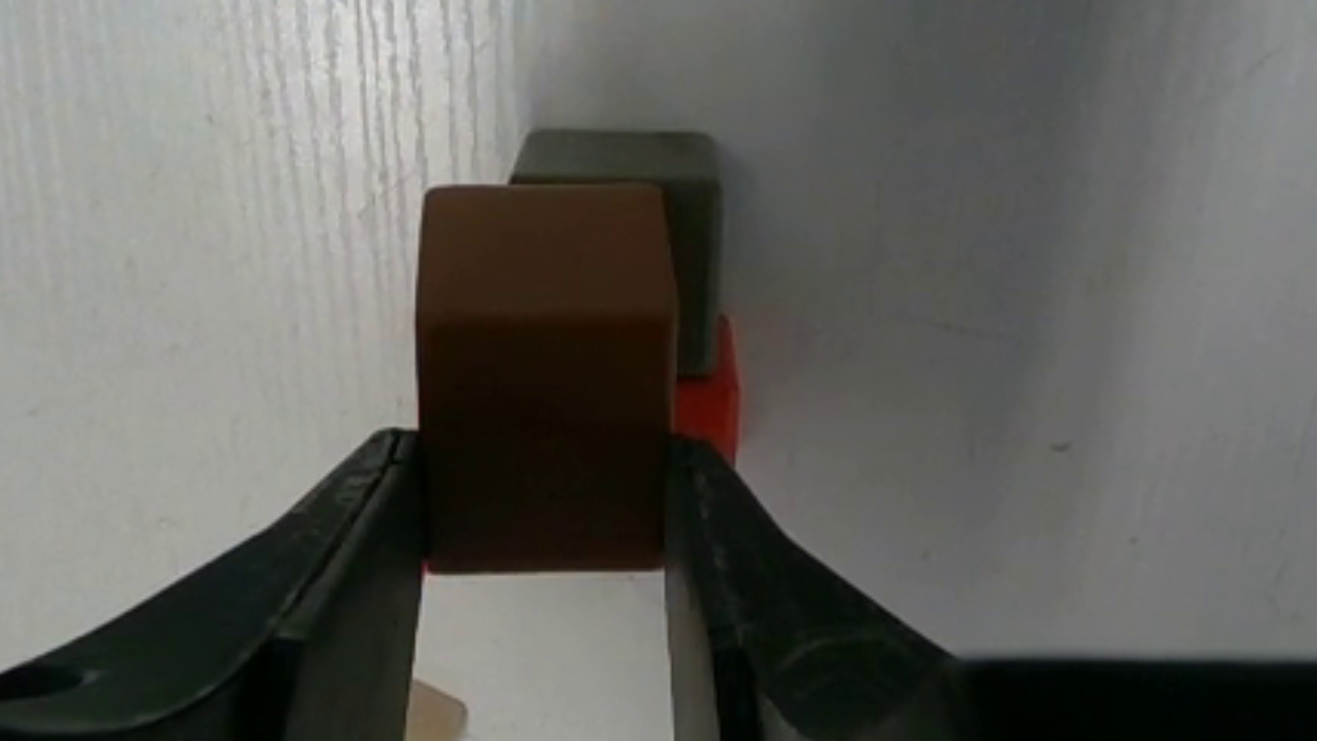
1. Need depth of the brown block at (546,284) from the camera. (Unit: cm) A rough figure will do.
The depth is 14 cm.
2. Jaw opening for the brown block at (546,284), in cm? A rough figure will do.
About 3 cm.
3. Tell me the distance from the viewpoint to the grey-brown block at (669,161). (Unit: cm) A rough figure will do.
I'd say 17 cm.
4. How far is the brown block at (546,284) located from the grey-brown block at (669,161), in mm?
Close to 38 mm.
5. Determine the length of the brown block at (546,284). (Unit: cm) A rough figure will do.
close to 5 cm
